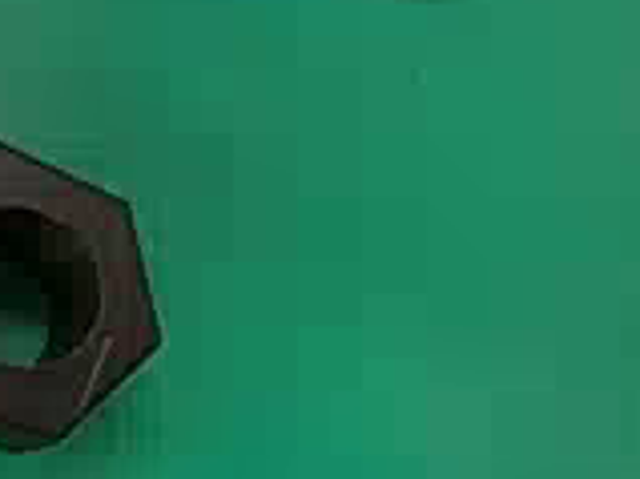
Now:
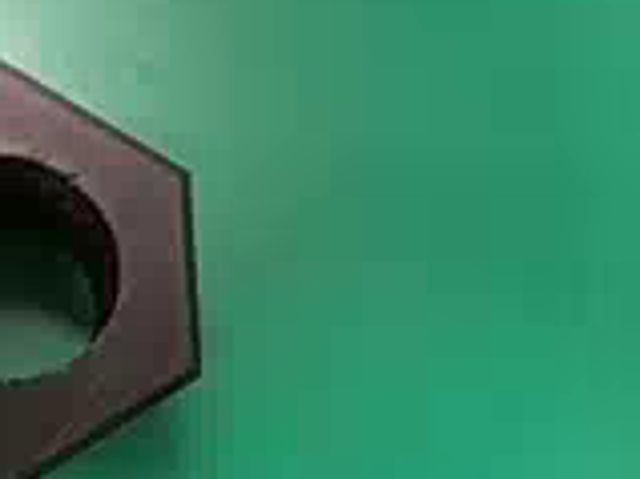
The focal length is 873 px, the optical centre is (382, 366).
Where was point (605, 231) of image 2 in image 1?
[386, 202]
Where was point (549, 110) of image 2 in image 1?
[335, 115]
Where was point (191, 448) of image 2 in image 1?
[128, 401]
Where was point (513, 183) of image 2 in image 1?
[318, 174]
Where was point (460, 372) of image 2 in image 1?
[303, 318]
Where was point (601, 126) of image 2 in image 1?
[373, 123]
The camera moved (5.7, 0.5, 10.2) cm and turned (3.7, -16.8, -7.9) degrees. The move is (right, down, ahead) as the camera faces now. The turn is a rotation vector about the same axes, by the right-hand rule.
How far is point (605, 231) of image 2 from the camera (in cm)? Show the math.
Same point in image 1: (386, 202)
Lens distortion: small
With the camera's turn undone = (386, 202) rotated by (-3.7, 16.8, 7.9) degrees = (668, 274)
Parallax in x = 668 - 605 = 63 px
Pixels from centre = 668 - 382 = 286 px
Depth = (focal length · move right - pixels from centre · move ahead) / parallax = (873 · 5.7 - 286 · 10.2) / 63 = (4976.1 - 2917.2) / 63 = 2058.9 / 63 = 32.7 cm
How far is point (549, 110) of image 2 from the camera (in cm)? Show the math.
Same point in image 1: (335, 115)
Lens distortion: small
With the camera's turn undone = (335, 115) rotated by (-3.7, 16.8, 7.9) degrees = (625, 182)
Parallax in x = 625 - 549 = 76 px
Pixels from centre = 625 - 382 = 243 px
Depth = (focal length · move right - pixels from centre · move ahead) / parallax = (873 · 5.7 - 243 · 10.2) / 76 = (4976.1 - 2478.6) / 76 = 2497.5 / 76 = 32.9 cm
